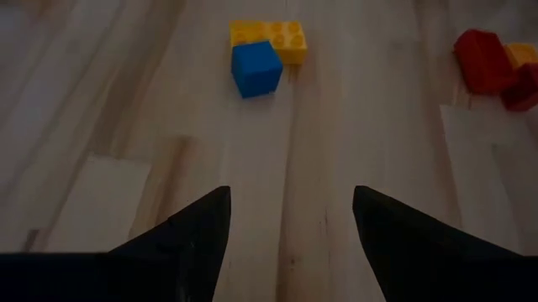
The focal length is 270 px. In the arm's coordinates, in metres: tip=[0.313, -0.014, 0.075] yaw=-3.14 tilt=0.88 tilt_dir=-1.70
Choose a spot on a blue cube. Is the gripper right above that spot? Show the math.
Blue cube: pixel (256, 69)
Where the gripper would land: (267, 241)
Error right in the image: about -0.015 m
Error up in the image: about 0.113 m
Image right, in the arm's axes = (cos(yaw), sin(yaw)) = (cos(-3.14), sin(-3.14)) = (-1.000, -0.002)
Image up, in the arm's axes = (-sin(yaw), cos(yaw)) = (0.002, -1.000)
Move = error right * image right + error up * image up = -0.015 * (-1.000, -0.002) + 0.113 * (0.002, -1.000) = (0.015, -0.113) m
New position = tip + move = (0.313, -0.014) + (0.015, -0.113) = (0.328, -0.127) m
Distance to move = sqrt(0.015^2 + (-0.113)^2) = 0.114 m
Lined up (within 0.02 m)? 0.114 >= 0.02, so no
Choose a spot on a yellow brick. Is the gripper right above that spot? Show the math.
Yellow brick: pixel (271, 38)
Where the gripper would land: (267, 241)
Error right in the image: about -0.003 m
Error up in the image: about 0.158 m
Image right, in the arm's axes = (cos(yaw), sin(yaw)) = (cos(-3.14), sin(-3.14)) = (-1.000, -0.002)
Image up, in the arm's axes = (-sin(yaw), cos(yaw)) = (0.002, -1.000)
Move = error right * image right + error up * image up = -0.003 * (-1.000, -0.002) + 0.158 * (0.002, -1.000) = (0.003, -0.158) m
New position = tip + move = (0.313, -0.014) + (0.003, -0.158) = (0.316, -0.172) m
Distance to move = sqrt(0.003^2 + (-0.158)^2) = 0.158 m
Lined up (within 0.02 m)? 0.158 >= 0.02, so no
